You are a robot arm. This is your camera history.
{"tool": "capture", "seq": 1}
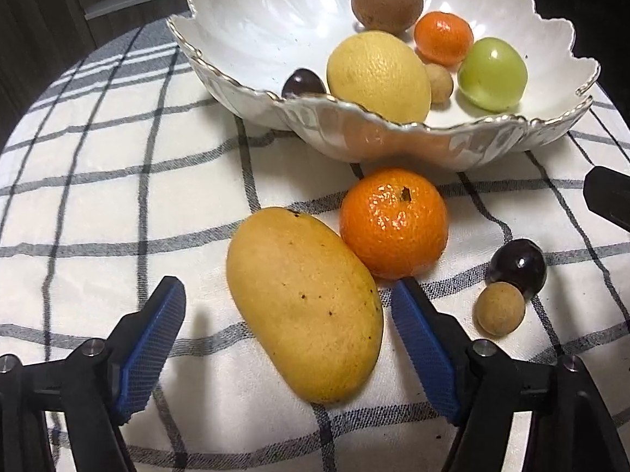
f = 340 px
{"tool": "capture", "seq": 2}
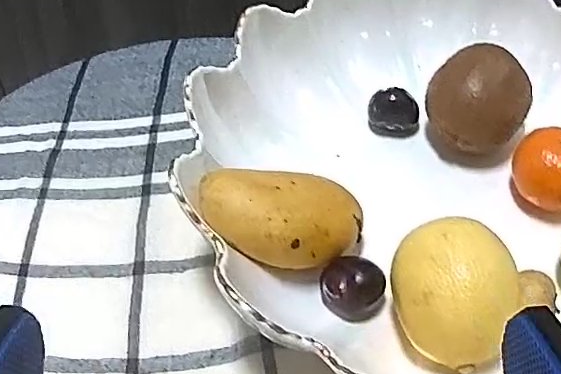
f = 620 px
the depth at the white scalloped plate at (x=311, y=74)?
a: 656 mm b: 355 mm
b: 355 mm
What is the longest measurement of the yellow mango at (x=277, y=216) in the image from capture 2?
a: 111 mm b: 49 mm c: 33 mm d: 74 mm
d: 74 mm
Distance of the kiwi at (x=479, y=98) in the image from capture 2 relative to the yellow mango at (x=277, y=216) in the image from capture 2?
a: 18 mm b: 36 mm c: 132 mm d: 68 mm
c: 132 mm
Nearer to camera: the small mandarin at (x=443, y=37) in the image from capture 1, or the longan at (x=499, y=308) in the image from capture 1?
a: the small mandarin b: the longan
b: the longan
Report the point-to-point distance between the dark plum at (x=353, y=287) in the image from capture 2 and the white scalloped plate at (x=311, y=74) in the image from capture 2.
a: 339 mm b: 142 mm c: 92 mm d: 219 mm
b: 142 mm
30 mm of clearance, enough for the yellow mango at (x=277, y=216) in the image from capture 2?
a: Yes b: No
b: No
